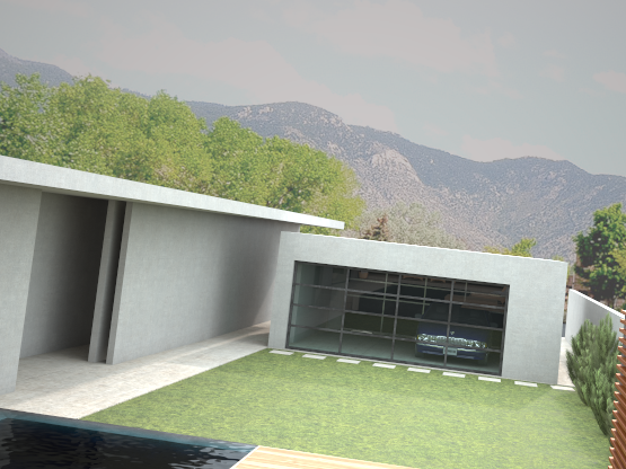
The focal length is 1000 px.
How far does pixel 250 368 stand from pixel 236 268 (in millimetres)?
6371

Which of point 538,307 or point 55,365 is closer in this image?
point 55,365

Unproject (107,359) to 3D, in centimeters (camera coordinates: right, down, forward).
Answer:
(-373, 225, 1859)

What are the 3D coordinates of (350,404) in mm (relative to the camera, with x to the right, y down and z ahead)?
(635, 2839, 17082)

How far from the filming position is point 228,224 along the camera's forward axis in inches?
989

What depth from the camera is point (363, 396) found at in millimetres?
18125

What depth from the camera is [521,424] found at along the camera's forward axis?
1686 centimetres

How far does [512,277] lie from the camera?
23.1m

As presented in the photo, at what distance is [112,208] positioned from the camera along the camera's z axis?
61.1ft

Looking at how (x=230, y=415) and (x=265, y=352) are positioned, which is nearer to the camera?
(x=230, y=415)

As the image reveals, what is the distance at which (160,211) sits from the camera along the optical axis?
20094 mm

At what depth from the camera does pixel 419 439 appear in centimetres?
1460

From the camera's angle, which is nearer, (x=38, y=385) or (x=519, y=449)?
(x=519, y=449)

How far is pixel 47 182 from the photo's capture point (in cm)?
1172

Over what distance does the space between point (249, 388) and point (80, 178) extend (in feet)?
20.8

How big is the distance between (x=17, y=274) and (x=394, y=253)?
1100 cm

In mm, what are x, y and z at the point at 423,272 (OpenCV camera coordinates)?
(2603, 879, 23512)

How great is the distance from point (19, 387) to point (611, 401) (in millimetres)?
8819

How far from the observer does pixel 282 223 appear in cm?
3120

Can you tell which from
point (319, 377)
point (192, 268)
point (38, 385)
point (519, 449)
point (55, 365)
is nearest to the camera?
point (519, 449)

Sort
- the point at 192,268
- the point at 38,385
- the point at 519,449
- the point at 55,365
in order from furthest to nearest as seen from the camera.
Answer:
1. the point at 192,268
2. the point at 55,365
3. the point at 38,385
4. the point at 519,449

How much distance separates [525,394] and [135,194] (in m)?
10.1

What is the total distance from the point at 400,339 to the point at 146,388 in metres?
8.72
